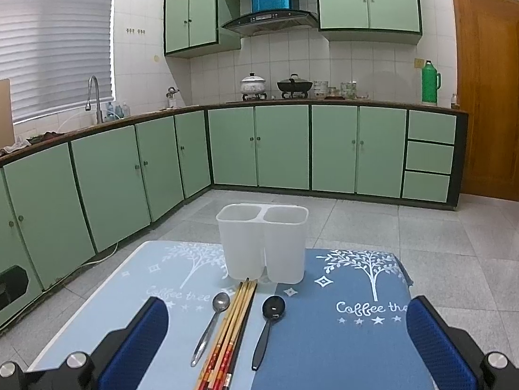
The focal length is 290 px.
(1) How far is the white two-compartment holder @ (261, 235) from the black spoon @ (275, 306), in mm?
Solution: About 117 mm.
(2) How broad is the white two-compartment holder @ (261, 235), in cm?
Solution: About 14.3 cm.
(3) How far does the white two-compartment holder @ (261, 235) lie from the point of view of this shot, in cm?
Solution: Approximately 47.5 cm.
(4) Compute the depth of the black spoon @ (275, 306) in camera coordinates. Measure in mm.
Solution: It's roughly 433 mm from the lens.
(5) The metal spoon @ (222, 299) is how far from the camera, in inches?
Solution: Somewhere near 18.0 in.
